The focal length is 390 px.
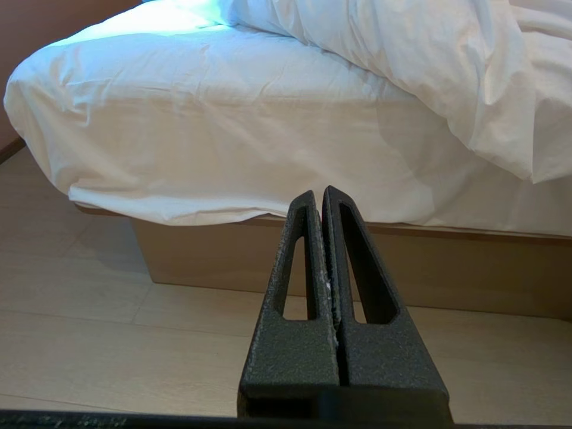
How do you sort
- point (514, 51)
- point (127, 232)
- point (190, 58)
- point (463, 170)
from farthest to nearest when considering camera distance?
point (127, 232), point (190, 58), point (463, 170), point (514, 51)

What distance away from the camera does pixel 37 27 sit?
1686 millimetres

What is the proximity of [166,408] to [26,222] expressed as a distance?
33.13 inches

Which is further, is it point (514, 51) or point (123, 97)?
point (123, 97)

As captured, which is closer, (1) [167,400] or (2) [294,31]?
(2) [294,31]

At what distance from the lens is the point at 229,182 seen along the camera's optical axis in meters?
0.71

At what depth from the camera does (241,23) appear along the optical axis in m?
0.80

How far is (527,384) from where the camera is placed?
76.9 cm

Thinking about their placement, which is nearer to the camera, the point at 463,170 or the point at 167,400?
the point at 463,170

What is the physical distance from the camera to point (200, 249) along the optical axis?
912mm

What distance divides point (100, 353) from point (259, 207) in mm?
511

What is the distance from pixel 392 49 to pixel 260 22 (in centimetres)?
32.2

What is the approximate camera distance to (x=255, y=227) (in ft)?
2.73

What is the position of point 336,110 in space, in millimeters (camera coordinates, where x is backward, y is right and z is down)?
(-613, 81, -164)

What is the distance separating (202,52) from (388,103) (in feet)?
1.10

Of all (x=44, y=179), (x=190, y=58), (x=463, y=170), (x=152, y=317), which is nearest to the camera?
(x=463, y=170)

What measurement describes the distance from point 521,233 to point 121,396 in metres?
0.82

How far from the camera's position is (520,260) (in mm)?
786

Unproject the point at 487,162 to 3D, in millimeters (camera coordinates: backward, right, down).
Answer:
(-603, 315, -82)

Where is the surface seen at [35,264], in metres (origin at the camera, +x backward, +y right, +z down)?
(-1.083, -0.706, 0.140)

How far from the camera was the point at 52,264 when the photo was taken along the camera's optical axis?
1.08 meters

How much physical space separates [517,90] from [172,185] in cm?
57.5

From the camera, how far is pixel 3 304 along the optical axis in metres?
0.98
